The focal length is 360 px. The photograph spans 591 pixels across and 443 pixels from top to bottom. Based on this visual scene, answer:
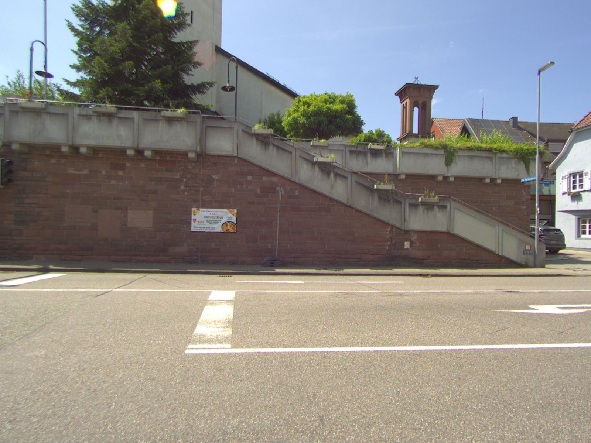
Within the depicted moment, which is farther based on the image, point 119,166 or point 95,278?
point 119,166

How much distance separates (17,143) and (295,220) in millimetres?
10200

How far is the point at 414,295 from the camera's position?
777cm

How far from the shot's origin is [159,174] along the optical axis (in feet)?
44.9

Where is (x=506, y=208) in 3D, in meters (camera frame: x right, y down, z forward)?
(10.81, -0.66, 18.86)

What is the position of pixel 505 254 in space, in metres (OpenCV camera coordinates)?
(8.97, 1.34, 15.71)

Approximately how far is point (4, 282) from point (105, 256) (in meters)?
5.25

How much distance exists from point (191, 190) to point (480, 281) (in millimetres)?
10266

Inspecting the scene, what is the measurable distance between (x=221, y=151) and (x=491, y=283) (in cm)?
1006

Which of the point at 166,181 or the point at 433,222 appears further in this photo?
the point at 433,222

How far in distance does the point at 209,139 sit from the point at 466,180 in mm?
12846

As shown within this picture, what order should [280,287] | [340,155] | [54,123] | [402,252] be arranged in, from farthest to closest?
[340,155] > [402,252] > [54,123] > [280,287]

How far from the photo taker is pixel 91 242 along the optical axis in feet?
43.6

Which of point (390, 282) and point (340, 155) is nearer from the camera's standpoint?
point (390, 282)

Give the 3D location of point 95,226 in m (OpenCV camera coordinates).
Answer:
(-7.40, 0.18, 13.28)

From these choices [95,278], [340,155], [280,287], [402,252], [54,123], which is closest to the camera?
[280,287]

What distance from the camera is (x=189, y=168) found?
13.9m

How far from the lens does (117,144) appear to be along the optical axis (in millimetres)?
12841

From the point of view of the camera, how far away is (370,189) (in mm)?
14769

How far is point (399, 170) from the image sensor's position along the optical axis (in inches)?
694

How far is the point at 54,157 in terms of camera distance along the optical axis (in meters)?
13.1

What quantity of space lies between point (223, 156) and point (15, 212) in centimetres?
769

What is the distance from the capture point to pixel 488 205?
737 inches
